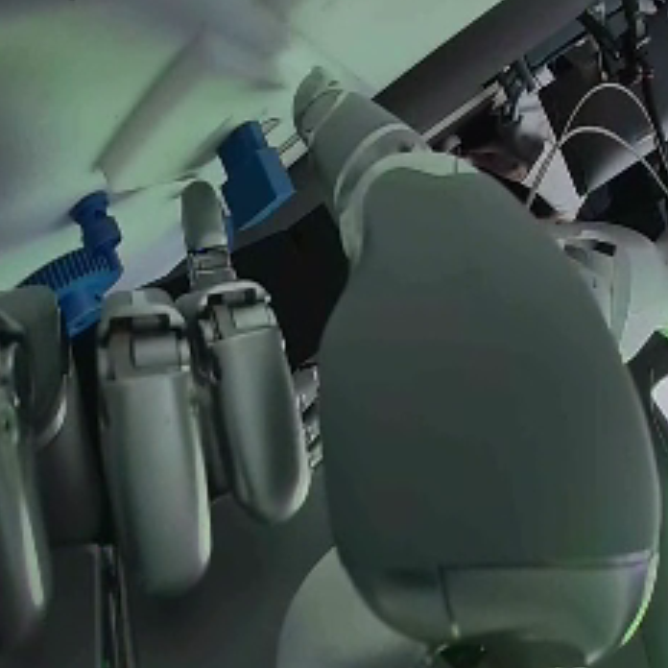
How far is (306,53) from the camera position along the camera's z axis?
0.118 m

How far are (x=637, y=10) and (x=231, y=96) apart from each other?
833 millimetres

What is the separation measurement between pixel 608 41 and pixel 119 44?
2.963 ft

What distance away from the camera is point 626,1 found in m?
0.499

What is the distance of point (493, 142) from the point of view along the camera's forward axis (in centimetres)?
175.1

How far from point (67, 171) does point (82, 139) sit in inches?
0.54

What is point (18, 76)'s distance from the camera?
5.2cm

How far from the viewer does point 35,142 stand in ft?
0.237

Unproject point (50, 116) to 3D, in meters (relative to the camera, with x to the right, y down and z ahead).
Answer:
(-0.066, -0.038, 0.069)

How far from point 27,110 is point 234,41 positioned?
2.20 inches

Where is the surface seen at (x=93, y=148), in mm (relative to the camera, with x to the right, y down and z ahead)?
(-70, -41, 94)

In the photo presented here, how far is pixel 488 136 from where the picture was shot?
1761mm

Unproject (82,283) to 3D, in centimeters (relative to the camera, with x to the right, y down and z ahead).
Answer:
(-11.3, -1.5, 15.1)

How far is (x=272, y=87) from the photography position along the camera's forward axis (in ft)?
0.395

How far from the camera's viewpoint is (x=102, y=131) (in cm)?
8.9

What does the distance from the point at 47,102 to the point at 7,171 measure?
2.3 centimetres

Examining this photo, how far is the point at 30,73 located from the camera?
0.177 feet
